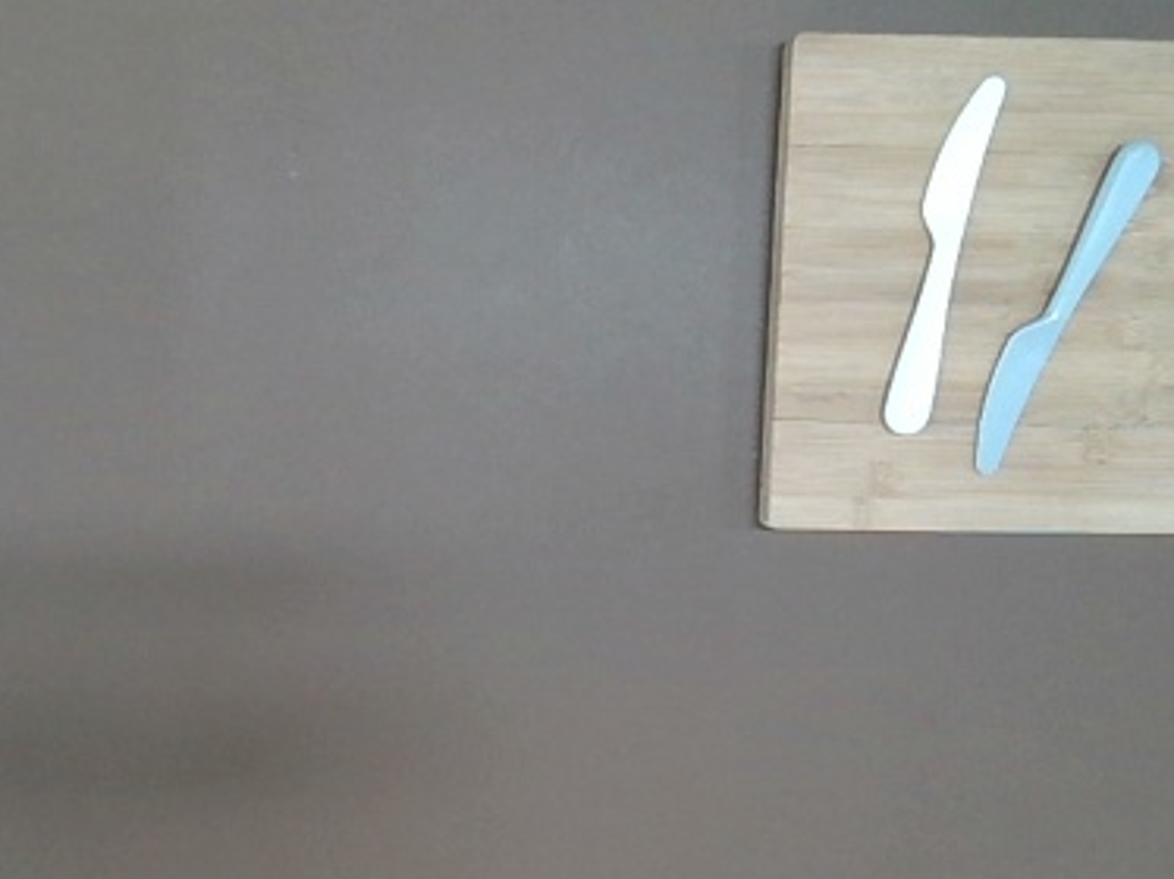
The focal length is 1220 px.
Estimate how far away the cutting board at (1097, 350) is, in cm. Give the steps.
Real size ≈ 24.0 cm
Edge pixels: (1095, 528), (1103, 41)
Apparent size = √((1103 − 1095)² + (528 − 41)²) = 487 px
Distance from the camera = focal length × real size / apparent size = 1220 × 24.0 / 487 = 60.1 cm
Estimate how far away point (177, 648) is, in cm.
63.1
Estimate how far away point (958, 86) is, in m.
0.590
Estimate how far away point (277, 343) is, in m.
0.607
